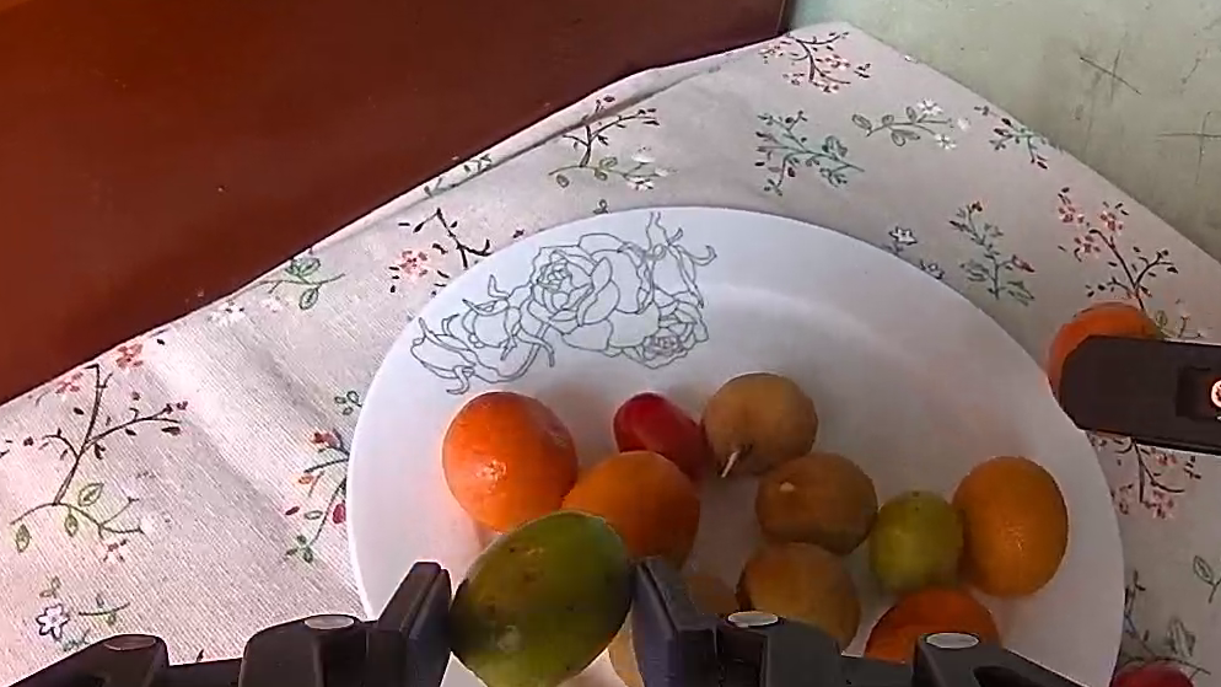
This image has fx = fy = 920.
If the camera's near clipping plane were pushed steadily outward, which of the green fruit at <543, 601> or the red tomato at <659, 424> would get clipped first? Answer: The green fruit
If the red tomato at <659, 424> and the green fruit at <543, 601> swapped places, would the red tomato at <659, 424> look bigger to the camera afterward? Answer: Yes
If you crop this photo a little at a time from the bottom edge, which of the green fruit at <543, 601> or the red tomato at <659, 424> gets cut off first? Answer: The green fruit
